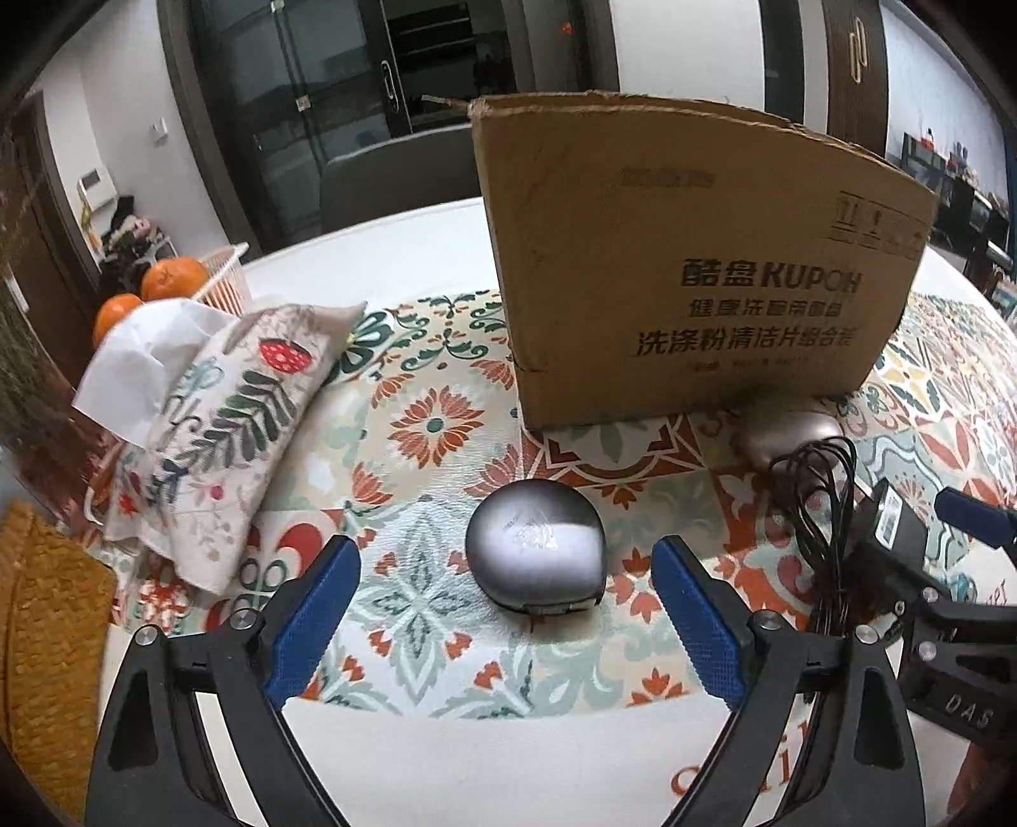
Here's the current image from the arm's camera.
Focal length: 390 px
Measured across, the round grey disc comes to 5.1 centimeters.
The z-distance from the camera to the round grey disc is 13.6 centimeters.
Of the pair the tissue pouch and the cardboard box, the one farther out is the tissue pouch.
